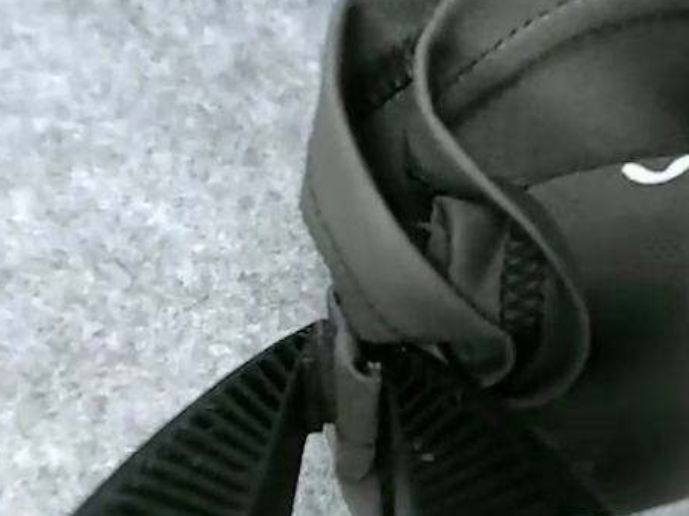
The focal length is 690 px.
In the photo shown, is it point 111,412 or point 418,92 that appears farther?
point 111,412

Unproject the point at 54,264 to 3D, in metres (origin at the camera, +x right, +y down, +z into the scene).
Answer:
(-0.049, 0.001, 0.122)

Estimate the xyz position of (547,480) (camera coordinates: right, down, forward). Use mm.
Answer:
(26, 28, 88)

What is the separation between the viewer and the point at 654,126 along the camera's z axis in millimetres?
105

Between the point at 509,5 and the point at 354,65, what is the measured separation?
0.02 meters

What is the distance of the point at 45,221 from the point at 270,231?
0.04 metres

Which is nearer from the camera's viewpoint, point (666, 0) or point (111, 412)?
point (666, 0)

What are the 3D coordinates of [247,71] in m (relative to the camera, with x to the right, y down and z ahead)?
(-0.015, -0.029, 0.108)

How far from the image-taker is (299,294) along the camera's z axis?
12.1 centimetres

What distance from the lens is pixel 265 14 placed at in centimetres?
10.5

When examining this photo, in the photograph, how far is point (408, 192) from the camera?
109 mm

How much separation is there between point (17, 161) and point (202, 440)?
2.19 inches

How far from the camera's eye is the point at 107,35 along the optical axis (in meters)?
0.11

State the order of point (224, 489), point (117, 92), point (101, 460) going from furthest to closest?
1. point (101, 460)
2. point (117, 92)
3. point (224, 489)

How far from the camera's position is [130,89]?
0.362 ft

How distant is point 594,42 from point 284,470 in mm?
77

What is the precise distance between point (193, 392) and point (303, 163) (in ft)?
0.16

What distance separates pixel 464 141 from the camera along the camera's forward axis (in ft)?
0.35

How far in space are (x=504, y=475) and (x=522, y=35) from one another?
6.1 cm

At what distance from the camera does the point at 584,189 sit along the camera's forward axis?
0.11 meters

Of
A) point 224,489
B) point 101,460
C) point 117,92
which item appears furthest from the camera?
point 101,460

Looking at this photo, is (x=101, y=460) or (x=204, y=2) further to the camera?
(x=101, y=460)

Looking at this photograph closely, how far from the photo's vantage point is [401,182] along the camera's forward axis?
0.357 feet
